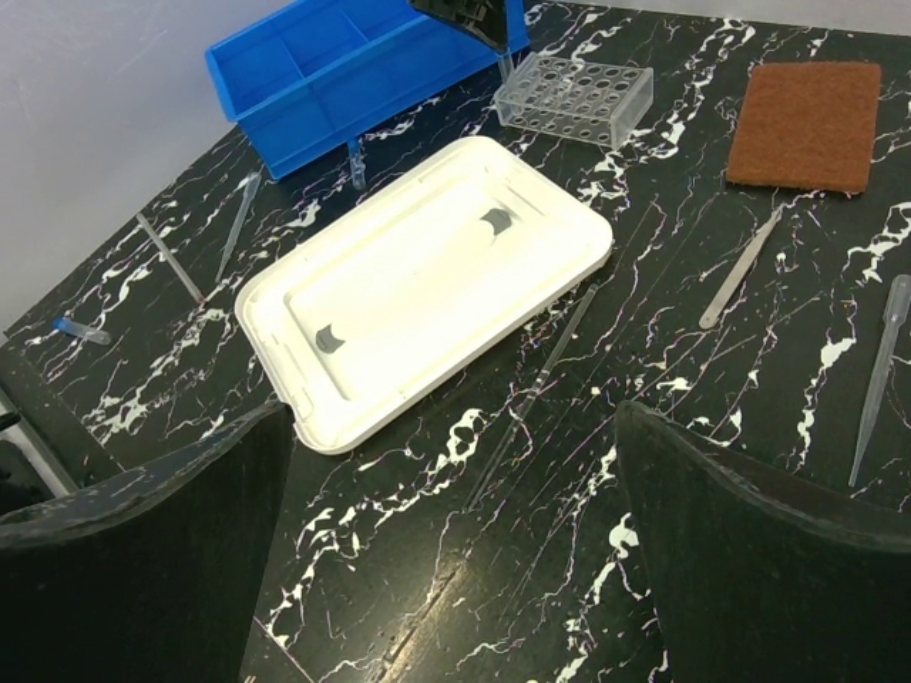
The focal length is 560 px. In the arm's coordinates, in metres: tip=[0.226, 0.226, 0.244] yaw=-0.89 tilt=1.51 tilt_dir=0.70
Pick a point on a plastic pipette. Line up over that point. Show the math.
Plastic pipette: pixel (890, 335)
Spot straight below the gripper: (569, 603)
Gap right in the image ~ 0.225 m
Gap up in the image ~ 0.145 m
Image right, in the arm's axes = (cos(yaw), sin(yaw)) = (cos(-0.89), sin(-0.89)) = (0.629, -0.777)
Image up, in the arm's axes = (-sin(yaw), cos(yaw)) = (0.777, 0.629)
Move = gap right * image right + gap up * image up = 0.225 * (0.629, -0.777) + 0.145 * (0.777, 0.629) = (0.254, -0.084) m
Target = tip + move = (0.226, 0.226) + (0.254, -0.084) = (0.480, 0.142) m
Length of the move = sqrt(0.254**2 + (-0.084)**2) = 0.268 m
Lined up already (within 0.02 m)? 0.268 >= 0.02, so no
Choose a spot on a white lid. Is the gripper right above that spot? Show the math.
White lid: pixel (390, 299)
Spot straight below the gripper: (569, 603)
Gap right in the image ~ -0.122 m
Gap up in the image ~ 0.250 m
Image right, in the arm's axes = (cos(yaw), sin(yaw)) = (cos(-0.89), sin(-0.89)) = (0.629, -0.777)
Image up, in the arm's axes = (-sin(yaw), cos(yaw)) = (0.777, 0.629)
Move = gap right * image right + gap up * image up = -0.122 * (0.629, -0.777) + 0.250 * (0.777, 0.629) = (0.118, 0.252) m
Target = tip + move = (0.226, 0.226) + (0.118, 0.252) = (0.344, 0.478) m
Length of the move = sqrt(0.118**2 + 0.252**2) = 0.278 m
Lined up (within 0.02 m)? 0.278 >= 0.02, so no
